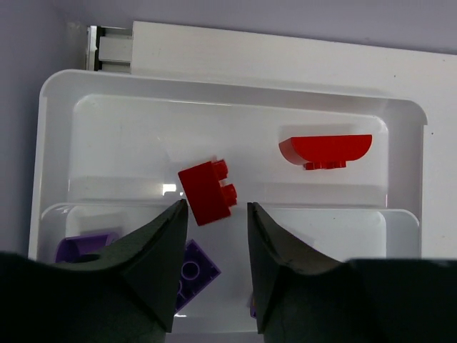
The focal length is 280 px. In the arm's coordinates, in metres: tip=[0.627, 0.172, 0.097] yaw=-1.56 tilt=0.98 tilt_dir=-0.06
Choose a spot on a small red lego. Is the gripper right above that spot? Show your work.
Small red lego: pixel (210, 198)
Going straight down, the gripper lands at: (214, 205)
Offset right in the image ≈ -0.003 m
Offset up in the image ≈ 0.004 m
Image right, in the arm's axes = (cos(yaw), sin(yaw)) = (cos(-1.56), sin(-1.56)) = (0.011, -1.000)
Image up, in the arm's axes = (-sin(yaw), cos(yaw)) = (1.000, 0.011)
Move = offset right · image right + offset up · image up = -0.003 · (0.011, -1.000) + 0.004 · (1.000, 0.011) = (0.004, 0.003) m
Target = tip + move = (0.627, 0.172) + (0.004, 0.003) = (0.631, 0.175) m
Length of the move = √(0.004² + 0.003²) = 0.005 m
Lined up (within 0.02 m)? 0.005 < 0.02, so yes
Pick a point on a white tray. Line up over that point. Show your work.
White tray: pixel (118, 135)
Going straight down, the gripper lands at: (214, 205)
Offset right in the image ≈ -0.073 m
Offset up in the image ≈ 0.052 m
Image right, in the arm's axes = (cos(yaw), sin(yaw)) = (cos(-1.56), sin(-1.56)) = (0.011, -1.000)
Image up, in the arm's axes = (-sin(yaw), cos(yaw)) = (1.000, 0.011)
Move = offset right · image right + offset up · image up = -0.073 · (0.011, -1.000) + 0.052 · (1.000, 0.011) = (0.051, 0.074) m
Target = tip + move = (0.627, 0.172) + (0.051, 0.074) = (0.678, 0.246) m
Length of the move = √(0.051² + 0.074²) = 0.090 m
Lined up before moving (within 0.02 m)? 0.090 ≥ 0.02, so no
